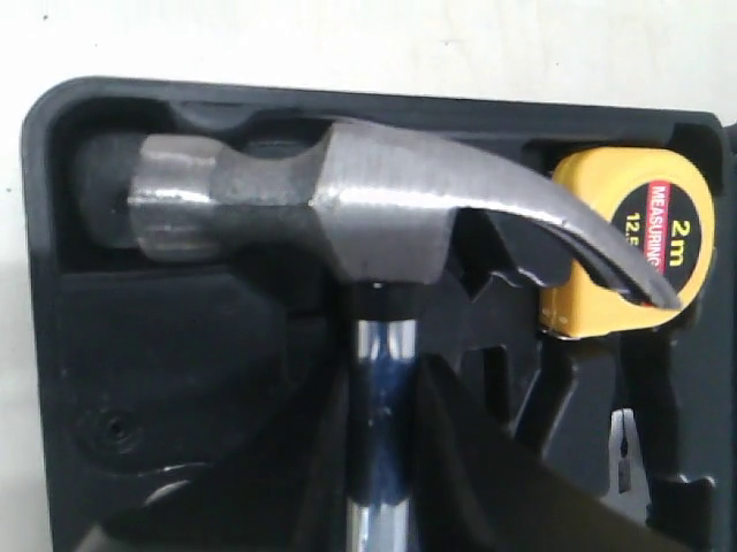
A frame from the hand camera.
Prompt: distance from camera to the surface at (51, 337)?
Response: 4.7 in

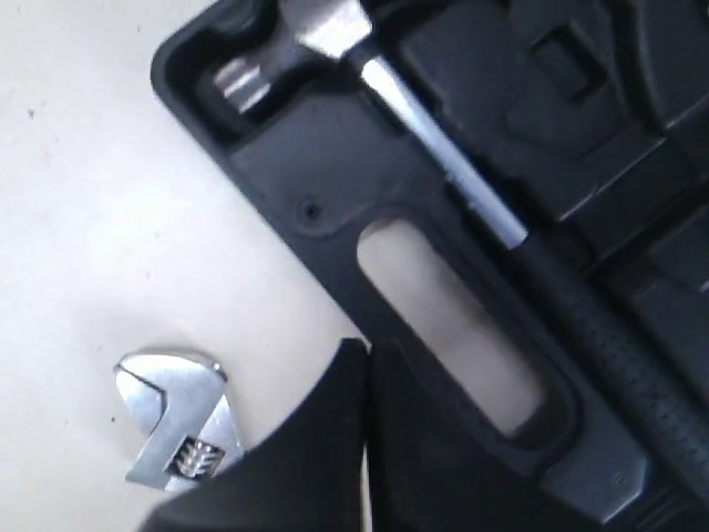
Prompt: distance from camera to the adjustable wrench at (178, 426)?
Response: 8.1 in

